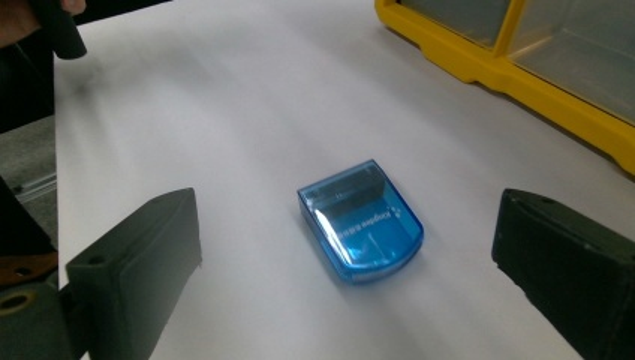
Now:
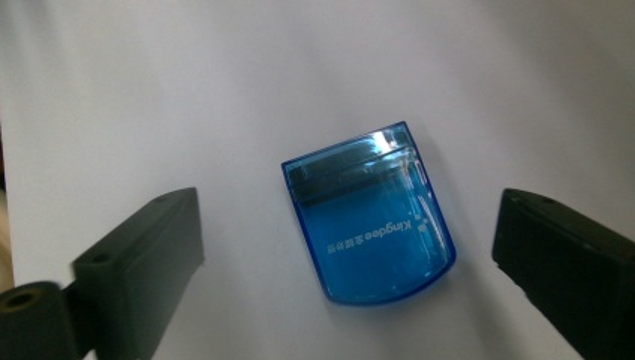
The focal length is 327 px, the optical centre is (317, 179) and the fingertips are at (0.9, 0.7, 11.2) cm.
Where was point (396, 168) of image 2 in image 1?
[374, 185]
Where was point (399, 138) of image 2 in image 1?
[371, 169]
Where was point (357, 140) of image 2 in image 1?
[347, 171]
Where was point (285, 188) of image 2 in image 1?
[298, 211]
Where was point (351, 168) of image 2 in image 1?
[344, 187]
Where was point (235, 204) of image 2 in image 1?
[257, 232]
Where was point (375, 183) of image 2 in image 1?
[361, 193]
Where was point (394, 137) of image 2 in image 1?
[368, 169]
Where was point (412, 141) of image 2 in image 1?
[381, 169]
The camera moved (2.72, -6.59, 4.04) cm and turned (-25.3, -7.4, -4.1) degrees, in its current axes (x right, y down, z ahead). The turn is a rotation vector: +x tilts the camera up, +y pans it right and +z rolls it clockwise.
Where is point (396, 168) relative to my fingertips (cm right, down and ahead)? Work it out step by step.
Same point in image 1: (374, 185)
Lens distortion: small
Corrected for the turn = (374, 185) rotated by (25.3, 7.4, 4.1) degrees = (432, 36)
Parallax in y = 36 - 168 = -132 px
Pixels from centre = 36 - 179 = -143 px
Depth = (focal length * move down - pixels from centre * move ahead) / parallax = (327 * (-6.59) - (-143) * 4.04) / (-132) = (-2154.93 - (-577.72)) / (-132) = -1577.21 / (-132) = 11.9 cm
Right of the camera = (x - centre x) * depth / focal length = (396 - 317) * 11.9 / 327 = 2.9 cm
Down from the camera = (y - centre y) * depth / focal length = (168 - 179) * 11.9 / 327 = -0.4 cm
Offset = (right, down, depth) - fingertips = (2.9, -0.4, 11.9) - (0.9, 0.7, 11.2) = (2.0, -1.1, 0.7) cm
Between the fingers? maybe
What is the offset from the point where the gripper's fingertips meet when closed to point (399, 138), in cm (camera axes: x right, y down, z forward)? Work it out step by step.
Same point in image 1: (371, 169)
Lens distortion: small
Corrected for the turn = (371, 169) rotated by (25.3, 7.4, 4.1) degrees = (432, 15)
Parallax in y = 15 - 138 = -123 px
Pixels from centre = 15 - 179 = -164 px
Depth = (focal length * move down - pixels from centre * move ahead) / parallax = (327 * (-6.59) - (-164) * 4.04) / (-123) = (-2154.93 - (-662.56)) / (-123) = -1492.37 / (-123) = 12.1 cm
Right of the camera = (x - centre x) * depth / focal length = (399 - 317) * 12.1 / 327 = 3.0 cm
Down from the camera = (y - centre y) * depth / focal length = (138 - 179) * 12.1 / 327 = -1.5 cm
Offset = (right, down, depth) - fingertips = (3.0, -1.5, 12.1) - (0.9, 0.7, 11.2) = (2.1, -2.2, 0.9) cm
Between the fingers? no
